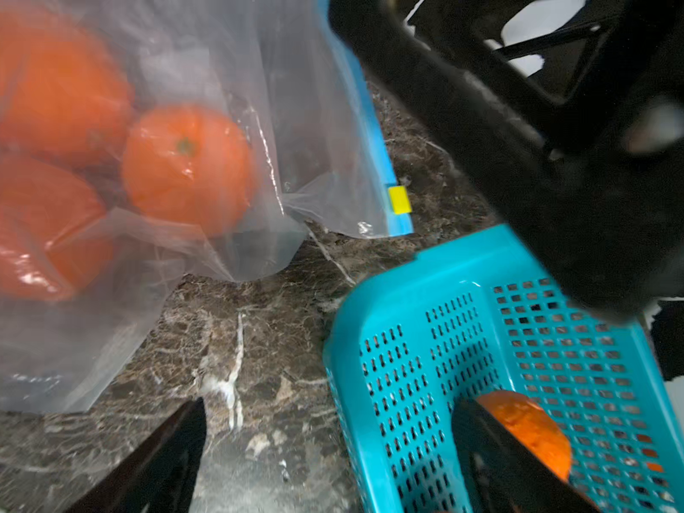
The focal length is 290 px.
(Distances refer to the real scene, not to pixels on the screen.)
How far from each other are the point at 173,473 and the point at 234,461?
135mm

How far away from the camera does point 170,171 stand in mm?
152

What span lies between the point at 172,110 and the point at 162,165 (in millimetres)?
32

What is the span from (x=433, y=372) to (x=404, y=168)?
0.635 feet

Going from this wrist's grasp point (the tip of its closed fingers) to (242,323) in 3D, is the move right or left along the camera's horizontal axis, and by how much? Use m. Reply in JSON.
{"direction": "left", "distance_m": 0.068}

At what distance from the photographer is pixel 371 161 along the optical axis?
15.5 cm

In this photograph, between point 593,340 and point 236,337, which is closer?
point 236,337

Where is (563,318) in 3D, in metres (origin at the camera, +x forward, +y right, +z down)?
(0.279, 0.203, 0.053)

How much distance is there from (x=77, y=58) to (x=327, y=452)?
10.99 inches

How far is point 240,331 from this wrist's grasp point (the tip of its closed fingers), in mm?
130

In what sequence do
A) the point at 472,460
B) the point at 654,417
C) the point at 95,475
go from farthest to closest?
the point at 654,417 > the point at 95,475 > the point at 472,460

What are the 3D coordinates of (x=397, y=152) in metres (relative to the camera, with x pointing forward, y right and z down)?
(0.313, 0.059, -0.106)

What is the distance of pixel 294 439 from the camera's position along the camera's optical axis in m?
0.210

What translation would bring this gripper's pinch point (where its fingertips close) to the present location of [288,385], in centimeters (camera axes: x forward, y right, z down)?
(11.8, -3.4, 4.2)

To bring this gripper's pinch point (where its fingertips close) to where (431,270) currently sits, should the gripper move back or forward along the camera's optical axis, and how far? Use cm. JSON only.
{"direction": "forward", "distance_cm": 10.8}

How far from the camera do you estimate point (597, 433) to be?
26.9 cm

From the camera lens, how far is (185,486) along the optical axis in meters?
0.082

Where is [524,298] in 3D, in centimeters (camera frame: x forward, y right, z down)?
(29.8, 18.0, 3.9)

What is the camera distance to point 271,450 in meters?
0.201

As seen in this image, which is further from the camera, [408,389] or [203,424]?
[408,389]

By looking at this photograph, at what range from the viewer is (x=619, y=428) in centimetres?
25.8

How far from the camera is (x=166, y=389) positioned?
18.0 cm

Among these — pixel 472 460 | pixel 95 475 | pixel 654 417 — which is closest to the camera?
pixel 472 460

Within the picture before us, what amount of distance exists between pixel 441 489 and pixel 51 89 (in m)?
0.366

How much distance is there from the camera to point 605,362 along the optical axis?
0.855 feet

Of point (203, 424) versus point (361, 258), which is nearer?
point (203, 424)

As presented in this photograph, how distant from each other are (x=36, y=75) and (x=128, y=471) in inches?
6.97
